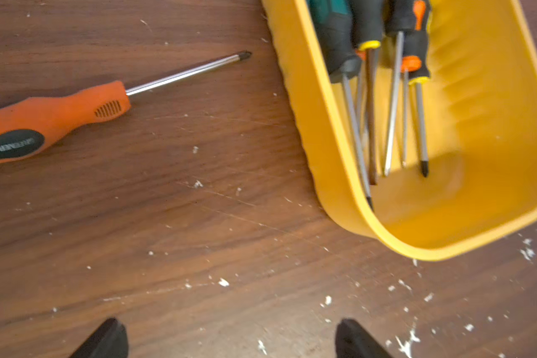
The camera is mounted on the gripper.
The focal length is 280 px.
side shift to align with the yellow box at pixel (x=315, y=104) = right by 5 centimetres
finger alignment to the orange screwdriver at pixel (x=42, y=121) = left by 11 centimetres, up by 3 centimetres
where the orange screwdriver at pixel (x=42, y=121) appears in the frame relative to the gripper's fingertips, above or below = above
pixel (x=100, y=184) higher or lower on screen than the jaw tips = higher
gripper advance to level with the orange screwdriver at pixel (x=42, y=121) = 9 centimetres
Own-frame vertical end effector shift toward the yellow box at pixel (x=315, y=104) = up
